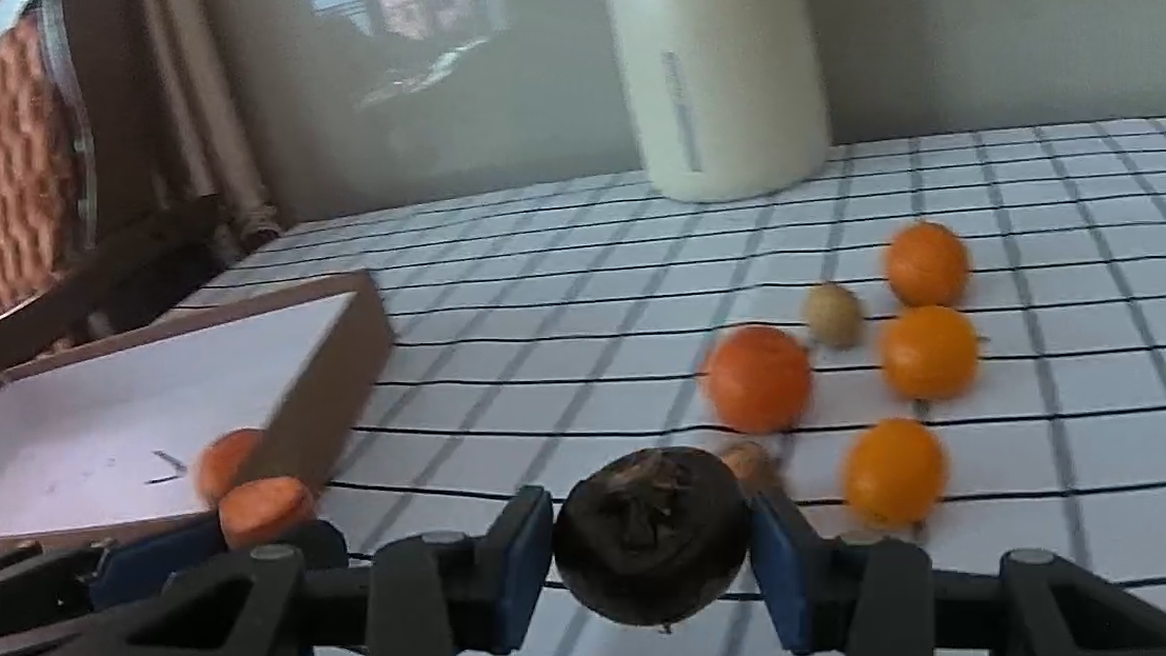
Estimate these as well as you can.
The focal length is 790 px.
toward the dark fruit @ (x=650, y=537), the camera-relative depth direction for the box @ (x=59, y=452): closer
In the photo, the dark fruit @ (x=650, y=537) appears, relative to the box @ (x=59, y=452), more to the right.
